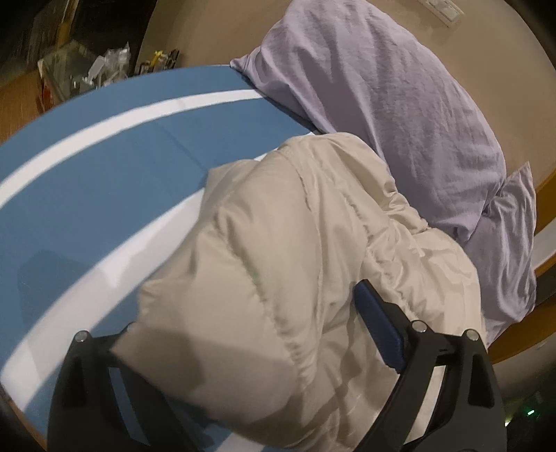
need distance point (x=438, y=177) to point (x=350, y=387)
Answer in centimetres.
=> approximately 39.4 cm
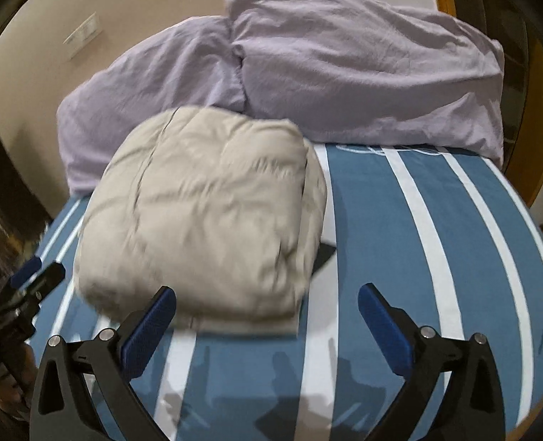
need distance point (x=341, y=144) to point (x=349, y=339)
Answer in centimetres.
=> approximately 32.4 cm
